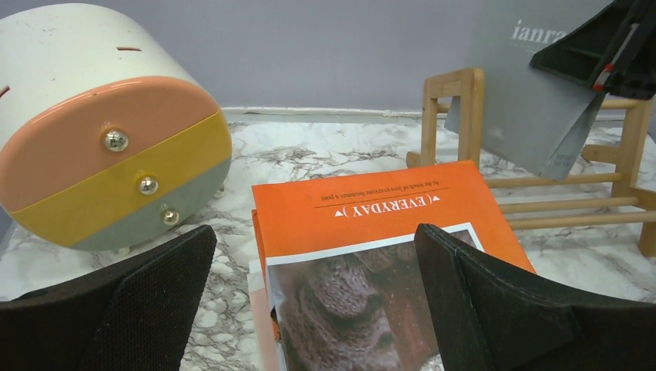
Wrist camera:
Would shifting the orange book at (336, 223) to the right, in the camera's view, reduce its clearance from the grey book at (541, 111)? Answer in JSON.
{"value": "yes"}

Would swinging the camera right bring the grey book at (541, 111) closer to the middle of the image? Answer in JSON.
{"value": "yes"}

